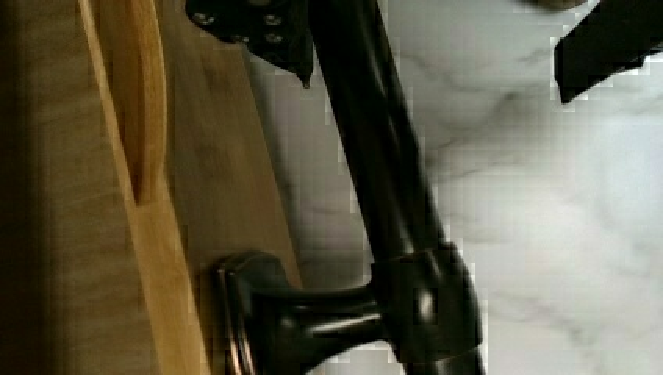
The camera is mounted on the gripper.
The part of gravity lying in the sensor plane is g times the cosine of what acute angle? approx. 79°
